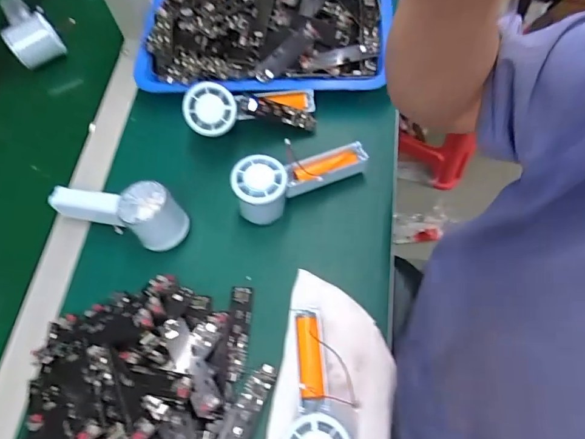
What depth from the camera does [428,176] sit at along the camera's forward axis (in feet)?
4.322

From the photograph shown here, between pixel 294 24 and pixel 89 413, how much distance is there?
1.534ft

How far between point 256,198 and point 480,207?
106.2cm

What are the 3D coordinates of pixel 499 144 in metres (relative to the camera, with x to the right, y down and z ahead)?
(0.163, -0.059, 0.328)

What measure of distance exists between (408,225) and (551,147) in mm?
936

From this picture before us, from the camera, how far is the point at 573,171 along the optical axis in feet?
0.949

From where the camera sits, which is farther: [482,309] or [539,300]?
[482,309]

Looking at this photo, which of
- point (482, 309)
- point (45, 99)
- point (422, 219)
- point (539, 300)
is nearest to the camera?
point (539, 300)

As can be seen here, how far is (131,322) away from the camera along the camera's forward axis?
0.402 m

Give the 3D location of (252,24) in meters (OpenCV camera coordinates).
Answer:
(-0.048, -0.232, 0.495)

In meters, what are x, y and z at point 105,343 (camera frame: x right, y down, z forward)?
(-0.174, 0.116, 0.388)

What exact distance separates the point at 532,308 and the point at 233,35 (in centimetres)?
43.9

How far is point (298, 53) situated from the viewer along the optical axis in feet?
1.685

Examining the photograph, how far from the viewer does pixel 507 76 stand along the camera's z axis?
29.8cm

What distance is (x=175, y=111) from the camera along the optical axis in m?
0.524

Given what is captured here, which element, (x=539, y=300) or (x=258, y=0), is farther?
(x=258, y=0)

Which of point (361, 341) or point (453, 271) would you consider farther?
point (453, 271)

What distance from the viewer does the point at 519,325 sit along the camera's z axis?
0.355 m

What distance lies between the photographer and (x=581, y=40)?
27.1 centimetres

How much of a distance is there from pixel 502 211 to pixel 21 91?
27.03 inches

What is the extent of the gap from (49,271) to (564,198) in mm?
513

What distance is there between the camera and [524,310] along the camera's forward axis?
35.0 cm

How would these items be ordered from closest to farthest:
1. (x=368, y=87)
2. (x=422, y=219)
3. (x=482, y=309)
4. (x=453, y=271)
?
(x=482, y=309) → (x=453, y=271) → (x=368, y=87) → (x=422, y=219)
